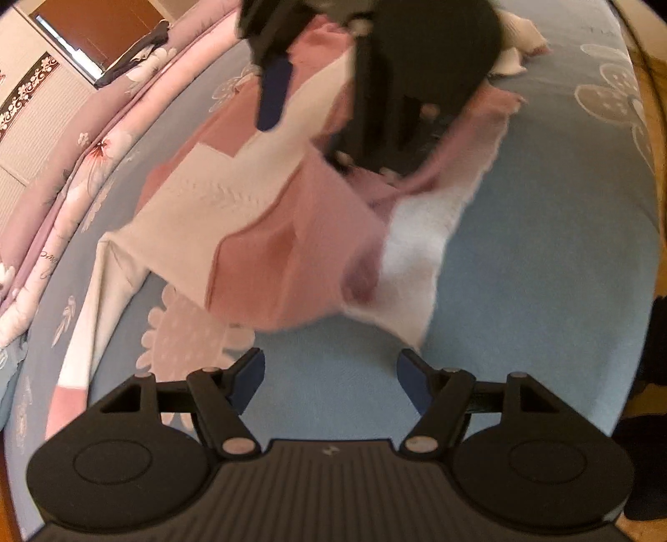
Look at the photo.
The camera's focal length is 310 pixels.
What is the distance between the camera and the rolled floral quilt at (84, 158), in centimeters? 59.4 centimeters
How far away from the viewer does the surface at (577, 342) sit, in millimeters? 116 millimeters
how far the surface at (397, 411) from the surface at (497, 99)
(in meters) 0.248 meters
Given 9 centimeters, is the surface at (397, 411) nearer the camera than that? nope
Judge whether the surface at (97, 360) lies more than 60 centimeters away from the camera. nope
